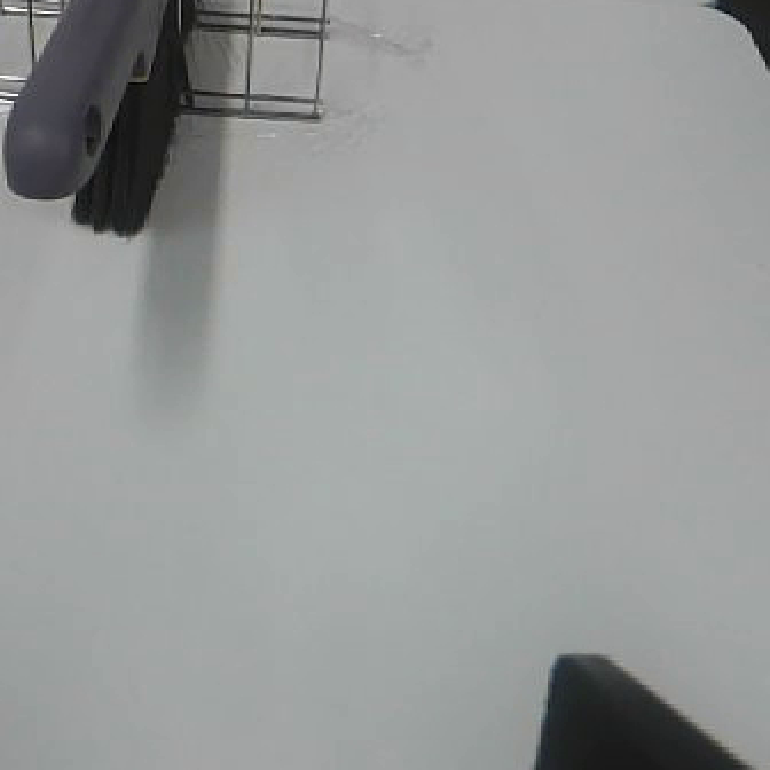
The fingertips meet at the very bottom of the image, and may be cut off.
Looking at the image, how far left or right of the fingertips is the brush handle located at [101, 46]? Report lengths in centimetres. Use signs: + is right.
-4.7
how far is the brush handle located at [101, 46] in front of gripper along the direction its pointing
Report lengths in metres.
0.321
